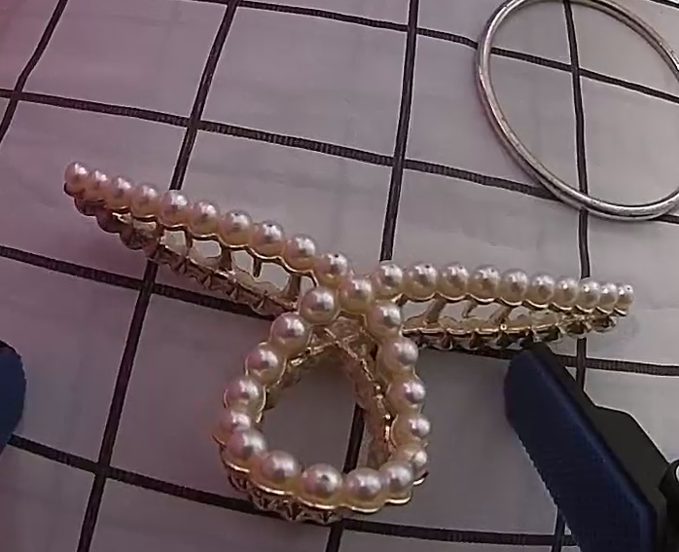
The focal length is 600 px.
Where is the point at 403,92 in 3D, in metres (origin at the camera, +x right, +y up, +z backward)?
(0.016, 0.043, -0.137)

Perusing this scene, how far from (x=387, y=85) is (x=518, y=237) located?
0.155 ft

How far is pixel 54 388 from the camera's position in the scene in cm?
10.9

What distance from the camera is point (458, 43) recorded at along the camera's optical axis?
14.4 centimetres

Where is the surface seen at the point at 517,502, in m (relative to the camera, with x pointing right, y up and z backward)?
(0.037, -0.047, -0.114)

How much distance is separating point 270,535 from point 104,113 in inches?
3.90

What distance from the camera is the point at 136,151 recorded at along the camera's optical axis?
12.5 centimetres

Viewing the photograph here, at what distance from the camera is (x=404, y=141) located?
0.133 metres

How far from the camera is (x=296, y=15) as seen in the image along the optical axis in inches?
5.54

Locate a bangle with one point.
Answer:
(592, 103)

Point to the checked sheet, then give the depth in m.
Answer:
(167, 74), 0.132 m

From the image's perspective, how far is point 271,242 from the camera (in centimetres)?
9.6

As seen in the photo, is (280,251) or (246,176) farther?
(246,176)

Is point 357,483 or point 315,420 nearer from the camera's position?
point 357,483

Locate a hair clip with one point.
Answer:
[342,356]

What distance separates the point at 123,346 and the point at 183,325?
0.51 inches

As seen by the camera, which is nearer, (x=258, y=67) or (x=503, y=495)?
(x=503, y=495)

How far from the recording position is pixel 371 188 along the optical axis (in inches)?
5.09

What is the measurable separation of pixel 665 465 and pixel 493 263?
6.1cm

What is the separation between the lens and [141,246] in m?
0.109
